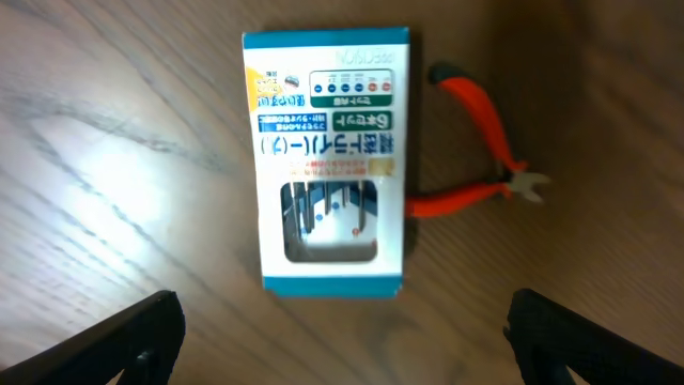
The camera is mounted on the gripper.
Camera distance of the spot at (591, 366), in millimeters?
about 65 mm

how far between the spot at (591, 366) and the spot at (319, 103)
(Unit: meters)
about 0.133 m

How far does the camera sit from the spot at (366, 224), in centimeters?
about 17.8 cm

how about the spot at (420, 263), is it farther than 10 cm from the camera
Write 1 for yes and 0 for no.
1

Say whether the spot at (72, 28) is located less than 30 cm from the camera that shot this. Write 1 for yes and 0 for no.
1

